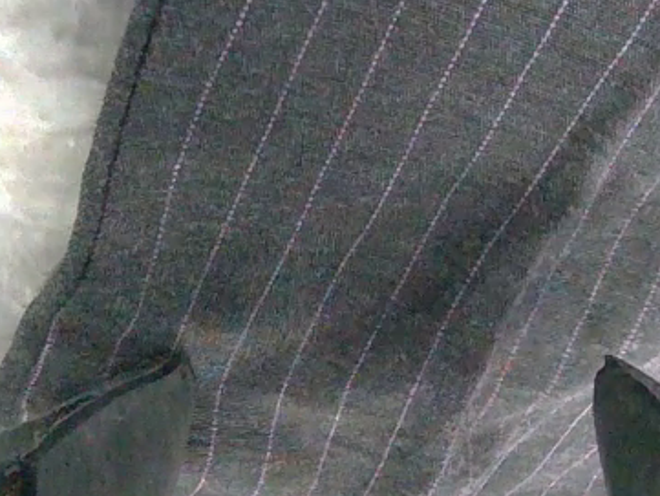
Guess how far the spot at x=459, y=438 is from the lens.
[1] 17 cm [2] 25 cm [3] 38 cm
1
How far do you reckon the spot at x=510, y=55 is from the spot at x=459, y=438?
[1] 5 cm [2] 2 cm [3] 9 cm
3
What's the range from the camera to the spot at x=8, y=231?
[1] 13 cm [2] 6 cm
1
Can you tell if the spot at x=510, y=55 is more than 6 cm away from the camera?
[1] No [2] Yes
2
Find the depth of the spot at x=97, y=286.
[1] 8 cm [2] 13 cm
2
